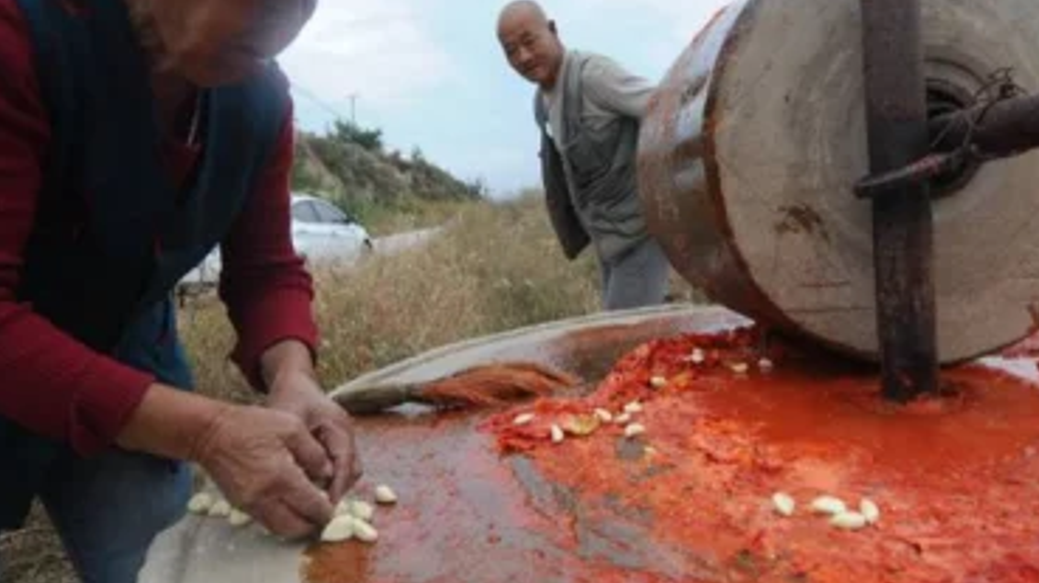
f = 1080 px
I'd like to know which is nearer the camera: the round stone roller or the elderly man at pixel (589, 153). round stone roller
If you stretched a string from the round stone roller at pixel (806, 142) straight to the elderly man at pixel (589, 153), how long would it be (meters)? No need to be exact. 1.6
